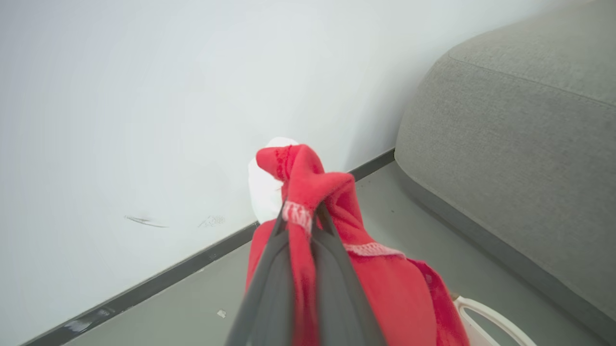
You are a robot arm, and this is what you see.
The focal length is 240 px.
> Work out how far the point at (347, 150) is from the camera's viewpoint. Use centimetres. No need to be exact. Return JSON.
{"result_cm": 55}
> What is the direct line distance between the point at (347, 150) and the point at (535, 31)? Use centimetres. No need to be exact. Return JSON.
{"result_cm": 37}
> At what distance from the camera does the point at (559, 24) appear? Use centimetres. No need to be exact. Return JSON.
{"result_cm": 34}
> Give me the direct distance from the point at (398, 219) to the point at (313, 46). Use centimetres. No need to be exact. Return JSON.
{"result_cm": 40}
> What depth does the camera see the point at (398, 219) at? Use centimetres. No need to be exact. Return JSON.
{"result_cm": 53}
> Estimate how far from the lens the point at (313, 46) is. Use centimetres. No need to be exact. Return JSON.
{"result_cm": 35}
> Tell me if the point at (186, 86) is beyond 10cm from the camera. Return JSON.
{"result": true}
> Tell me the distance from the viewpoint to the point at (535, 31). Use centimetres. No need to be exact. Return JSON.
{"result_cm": 33}
